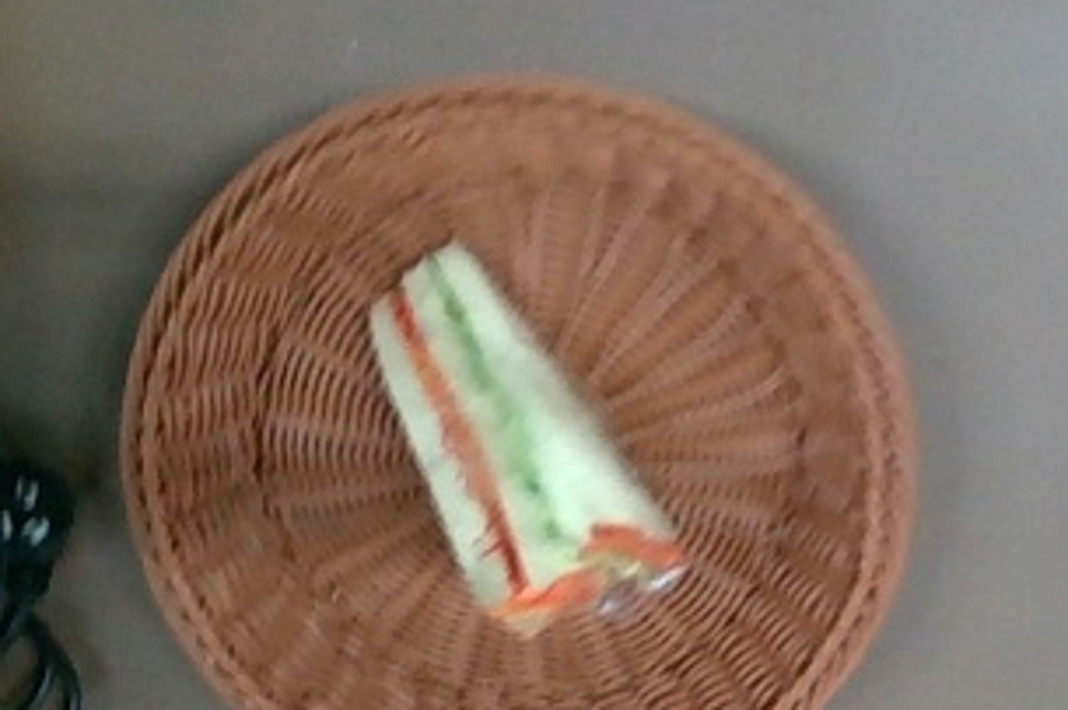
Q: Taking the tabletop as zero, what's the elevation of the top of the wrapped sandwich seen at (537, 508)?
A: 12.2 cm
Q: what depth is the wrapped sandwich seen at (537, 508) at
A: 44.7 cm
